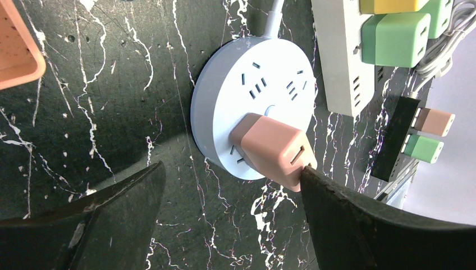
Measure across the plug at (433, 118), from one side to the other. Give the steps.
Actual size ≈ 4.2 cm
Edge pixels: (430, 133), (436, 109)
Size in pixels = √((436 - 430)² + (133 - 109)²) = 25 px
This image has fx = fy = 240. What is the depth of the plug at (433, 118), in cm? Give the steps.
Depth = focal length × actual size / size in pixels = 240 × 4.2 / 25 = 40.3 cm
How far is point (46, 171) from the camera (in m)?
0.129
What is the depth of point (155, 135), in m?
0.162
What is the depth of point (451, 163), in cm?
60.9
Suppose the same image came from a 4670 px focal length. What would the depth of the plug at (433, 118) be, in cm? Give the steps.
Depth = focal length × actual size / size in pixels = 4670 × 4.2 / 25 = 784.6 cm
